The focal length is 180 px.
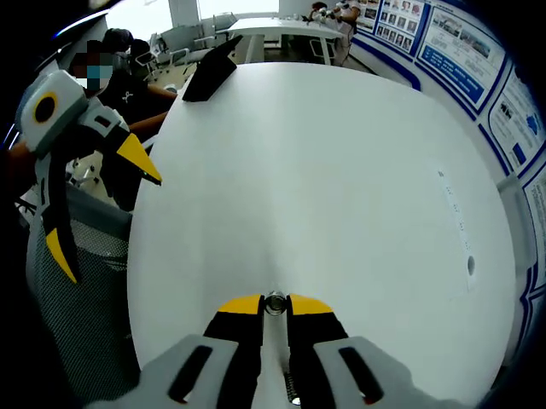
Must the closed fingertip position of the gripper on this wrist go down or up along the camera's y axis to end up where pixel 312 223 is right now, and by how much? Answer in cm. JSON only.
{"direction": "up", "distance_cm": 4.4}

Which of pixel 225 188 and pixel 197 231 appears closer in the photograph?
pixel 197 231

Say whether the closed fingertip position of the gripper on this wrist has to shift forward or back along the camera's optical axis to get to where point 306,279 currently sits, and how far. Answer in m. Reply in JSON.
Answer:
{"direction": "forward", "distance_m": 0.064}

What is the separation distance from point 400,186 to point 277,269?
23.8cm

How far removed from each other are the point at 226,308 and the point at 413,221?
0.279m

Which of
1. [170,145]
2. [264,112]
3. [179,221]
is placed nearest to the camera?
[179,221]

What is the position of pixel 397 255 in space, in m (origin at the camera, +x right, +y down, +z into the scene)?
(0.164, 0.062, 0.200)

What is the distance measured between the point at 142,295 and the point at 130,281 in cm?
2.8

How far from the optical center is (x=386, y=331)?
0.516 feet

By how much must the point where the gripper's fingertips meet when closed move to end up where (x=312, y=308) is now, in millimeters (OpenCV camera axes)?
(15, -10, -43)

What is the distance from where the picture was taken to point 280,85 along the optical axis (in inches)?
14.31

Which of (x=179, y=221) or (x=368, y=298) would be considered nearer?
(x=368, y=298)

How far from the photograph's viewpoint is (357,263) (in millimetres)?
197

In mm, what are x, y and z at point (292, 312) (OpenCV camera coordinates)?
(8, 53, 82)

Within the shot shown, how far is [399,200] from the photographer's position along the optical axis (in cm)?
23.6

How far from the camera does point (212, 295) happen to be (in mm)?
178

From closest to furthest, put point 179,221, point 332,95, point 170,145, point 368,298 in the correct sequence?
point 368,298 < point 179,221 < point 170,145 < point 332,95

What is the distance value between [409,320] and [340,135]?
1.046 ft

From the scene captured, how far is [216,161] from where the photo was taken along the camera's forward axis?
0.841 ft

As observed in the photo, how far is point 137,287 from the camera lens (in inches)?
6.76

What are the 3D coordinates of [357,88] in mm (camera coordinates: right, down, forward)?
(229, -346, 388)

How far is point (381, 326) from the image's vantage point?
161 mm

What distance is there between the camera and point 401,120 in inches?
13.28

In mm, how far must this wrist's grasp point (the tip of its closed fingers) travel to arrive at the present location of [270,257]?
75

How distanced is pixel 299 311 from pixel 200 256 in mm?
155

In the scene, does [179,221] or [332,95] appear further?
[332,95]

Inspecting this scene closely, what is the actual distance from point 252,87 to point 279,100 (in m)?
0.095
